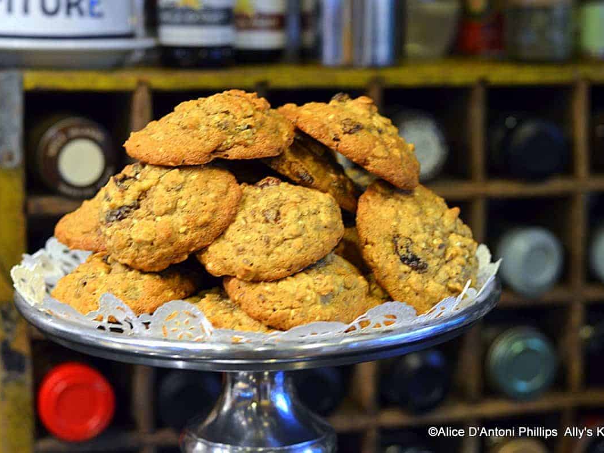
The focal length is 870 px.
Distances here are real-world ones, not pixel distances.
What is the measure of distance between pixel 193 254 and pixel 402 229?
0.17m

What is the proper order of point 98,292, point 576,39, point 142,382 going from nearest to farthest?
point 98,292 < point 142,382 < point 576,39

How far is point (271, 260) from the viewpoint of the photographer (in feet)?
2.09

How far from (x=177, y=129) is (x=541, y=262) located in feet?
2.88

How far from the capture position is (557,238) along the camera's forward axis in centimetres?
144

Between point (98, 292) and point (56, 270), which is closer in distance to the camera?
point (98, 292)

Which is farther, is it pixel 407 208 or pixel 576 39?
pixel 576 39

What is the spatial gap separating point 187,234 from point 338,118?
0.15 metres

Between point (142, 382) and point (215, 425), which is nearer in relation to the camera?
point (215, 425)

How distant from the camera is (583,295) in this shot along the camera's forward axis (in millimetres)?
1406

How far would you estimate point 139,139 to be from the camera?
674 millimetres

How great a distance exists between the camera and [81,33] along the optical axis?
1.19m

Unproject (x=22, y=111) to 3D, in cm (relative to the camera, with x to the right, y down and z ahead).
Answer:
(-37, -15, 117)

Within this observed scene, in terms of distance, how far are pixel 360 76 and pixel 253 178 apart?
591 millimetres

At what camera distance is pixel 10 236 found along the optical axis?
1.18 meters

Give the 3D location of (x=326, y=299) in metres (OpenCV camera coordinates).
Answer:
(0.02, 0.05, 0.63)

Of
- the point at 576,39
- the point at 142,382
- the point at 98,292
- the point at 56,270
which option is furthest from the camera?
the point at 576,39

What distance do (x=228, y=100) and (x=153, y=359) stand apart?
8.6 inches

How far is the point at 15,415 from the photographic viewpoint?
1.21 m

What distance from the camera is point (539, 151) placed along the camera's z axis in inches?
52.3

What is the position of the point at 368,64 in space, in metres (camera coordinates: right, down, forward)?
(0.10, -0.25, 1.33)

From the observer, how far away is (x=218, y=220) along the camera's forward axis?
2.13 feet

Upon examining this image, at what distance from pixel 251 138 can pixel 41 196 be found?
25.7 inches
